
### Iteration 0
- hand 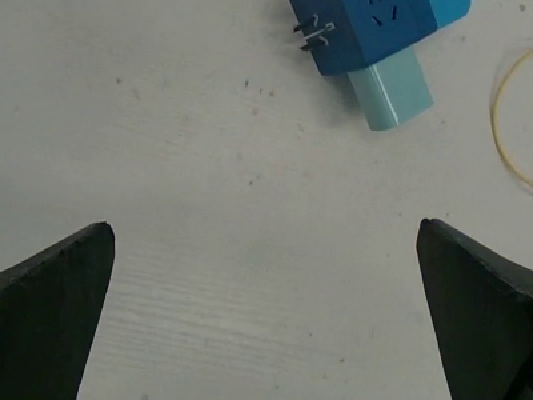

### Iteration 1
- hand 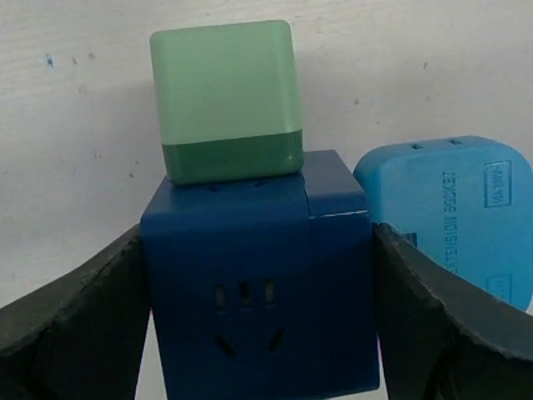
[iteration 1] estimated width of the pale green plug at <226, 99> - 0.037 m
